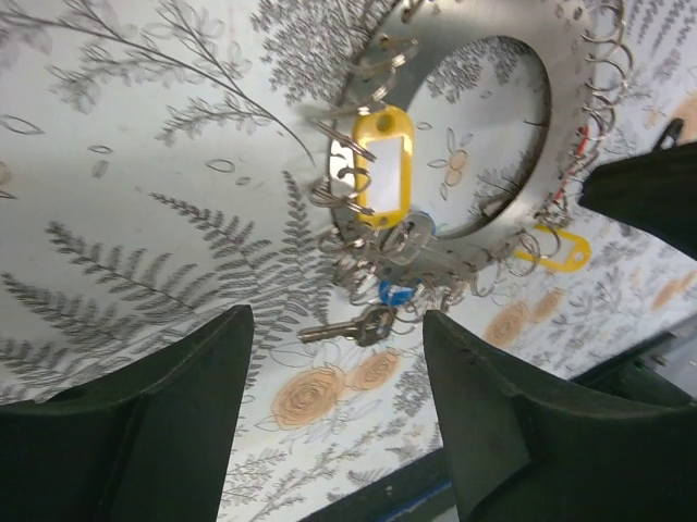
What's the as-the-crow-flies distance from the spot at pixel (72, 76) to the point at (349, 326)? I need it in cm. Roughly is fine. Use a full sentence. A string stretched from the spot at pixel (72, 76) to the point at (349, 326) would measure 14cm.
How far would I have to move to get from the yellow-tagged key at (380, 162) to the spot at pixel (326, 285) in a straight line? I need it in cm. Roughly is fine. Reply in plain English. Straight-line distance, the yellow-tagged key at (380, 162) to the spot at pixel (326, 285): 6cm.
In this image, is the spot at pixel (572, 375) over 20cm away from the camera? Yep
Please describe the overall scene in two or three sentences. A flat metal ring with many small wire loops around its edge lies on a light surface with a botanical print. Keys and plastic tags, including yellow and blue ones, hang from some of the loops. Dark gripper fingers are visible at the lower edge of the view, and another dark object enters from the right.
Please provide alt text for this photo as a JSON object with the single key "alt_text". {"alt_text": "A metal ring holding keys and coloured tags on small wire loops, seen between dark gripper fingers above a botanical-patterned surface."}
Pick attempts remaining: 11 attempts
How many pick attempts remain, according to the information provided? There are 11 pick attempts remaining.
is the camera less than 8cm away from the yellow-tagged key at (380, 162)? Nope
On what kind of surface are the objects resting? The objects are resting on a pale surface printed with ferns, leafy sprigs and orange-brown flowers.
